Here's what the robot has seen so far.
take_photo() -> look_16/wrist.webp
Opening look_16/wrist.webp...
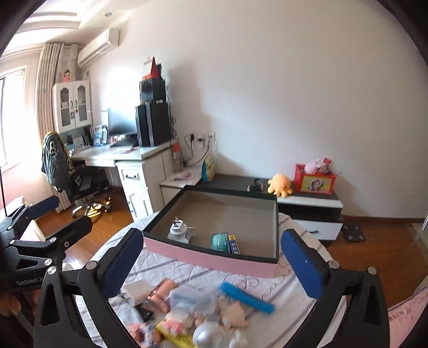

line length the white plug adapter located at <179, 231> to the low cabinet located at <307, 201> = 105.7 centimetres
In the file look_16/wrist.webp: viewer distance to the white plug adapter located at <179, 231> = 33.2 centimetres
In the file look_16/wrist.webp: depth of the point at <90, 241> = 123.1 centimetres
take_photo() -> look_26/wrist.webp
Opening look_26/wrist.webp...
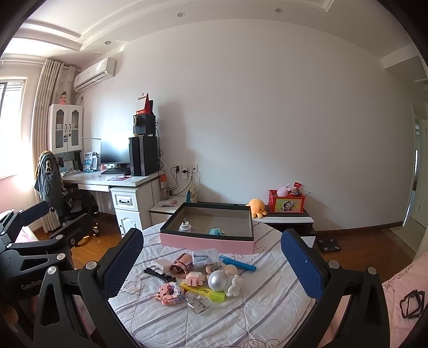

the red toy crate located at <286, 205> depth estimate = 138.8 centimetres
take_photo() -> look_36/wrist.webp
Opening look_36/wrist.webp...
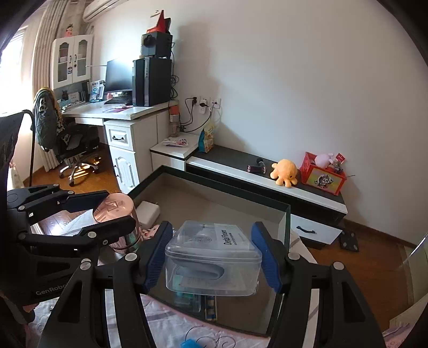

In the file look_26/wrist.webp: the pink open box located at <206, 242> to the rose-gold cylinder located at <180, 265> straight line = 12.2 centimetres
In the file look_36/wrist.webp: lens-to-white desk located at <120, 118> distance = 89.0 centimetres
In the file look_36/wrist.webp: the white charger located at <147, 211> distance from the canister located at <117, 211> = 15.5 centimetres
